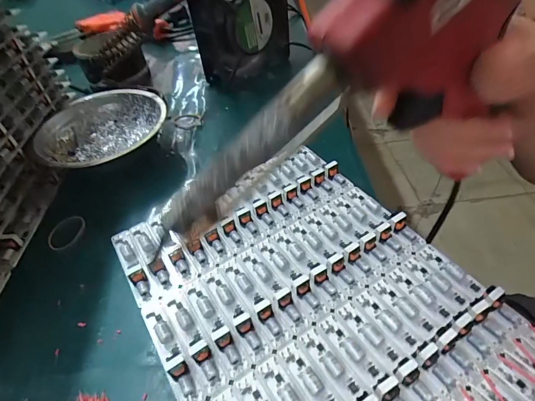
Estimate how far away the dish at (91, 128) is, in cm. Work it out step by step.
Opposite edges: (33, 150), (167, 105)
Actual size ≈ 14.6 cm
Apparent size = √((167 - 33)² + (150 - 105)²) = 141 px
Focal length ≈ 340 px
Distance from the camera = focal length · actual size / apparent size = 340 · 14.6 / 141 = 35.2 cm
